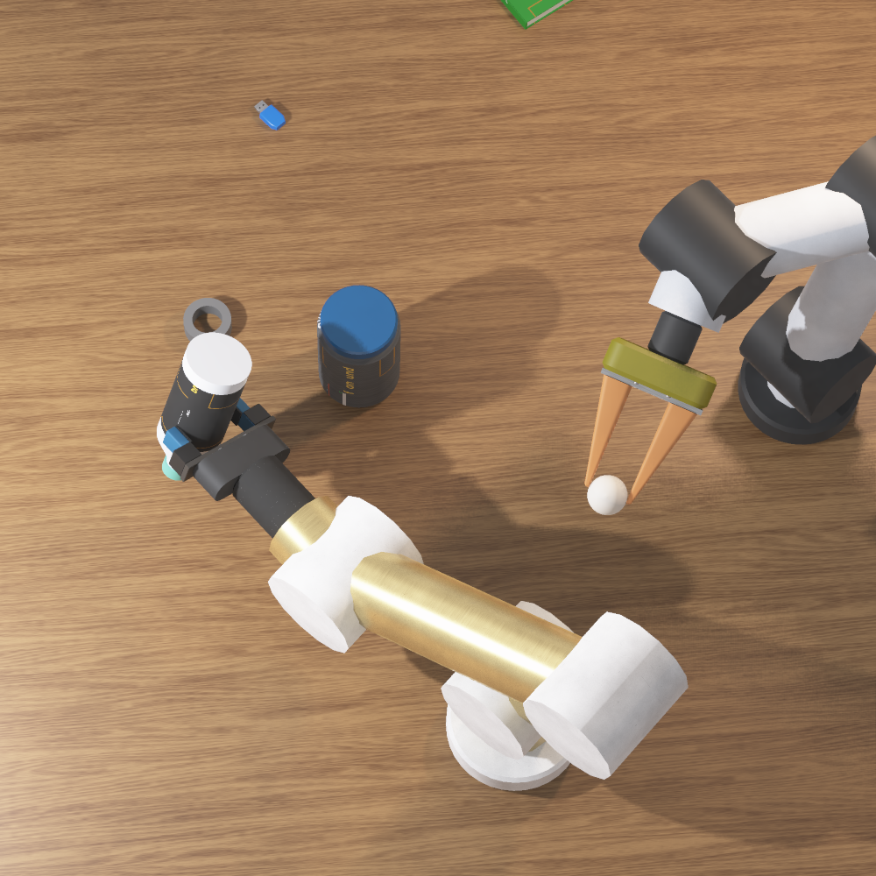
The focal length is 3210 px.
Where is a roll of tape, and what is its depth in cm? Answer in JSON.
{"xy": [207, 308], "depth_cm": 343.0}
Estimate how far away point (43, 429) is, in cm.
338.3
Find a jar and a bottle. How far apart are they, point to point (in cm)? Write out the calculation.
Jar: at (358, 346), depth: about 328.3 cm
Bottle: at (205, 392), depth: about 315.5 cm
Difference in the image plane: about 15.6 cm
Depth difference = 328.3 - 315.5 = 12.8 cm
Distance = sqrt(difference in the image plane^2 + depth difference^2) = sqrt(15.6^2 + 12.8^2) = 20.2 cm
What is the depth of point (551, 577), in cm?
332.8
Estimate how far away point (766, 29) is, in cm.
359.6
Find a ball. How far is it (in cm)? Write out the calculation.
Pixel: (607, 495)
Edges: (607, 475), (607, 514)
Size in pixels = 514 - 475 = 39 px
Physical size: about 3.9 cm
Distance from the camera = focal length * physical size / size in pixels = 3210 * 3.9 / 39 = 321.0 cm
